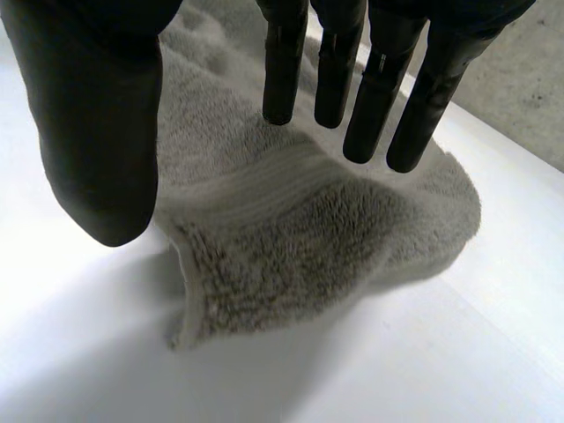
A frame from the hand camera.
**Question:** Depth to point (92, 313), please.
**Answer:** Around 13.2 centimetres

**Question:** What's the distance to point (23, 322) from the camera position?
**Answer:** Around 12.4 centimetres

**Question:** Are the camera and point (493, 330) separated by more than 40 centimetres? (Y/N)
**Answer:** N

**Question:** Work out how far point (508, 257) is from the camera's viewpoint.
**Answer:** Around 26.0 centimetres

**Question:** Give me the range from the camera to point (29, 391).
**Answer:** Around 11.2 centimetres

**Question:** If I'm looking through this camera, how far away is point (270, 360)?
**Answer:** Around 13.7 centimetres

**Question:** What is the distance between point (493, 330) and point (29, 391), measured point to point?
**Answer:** Around 21.5 centimetres

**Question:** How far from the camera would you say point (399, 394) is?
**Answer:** Around 14.0 centimetres

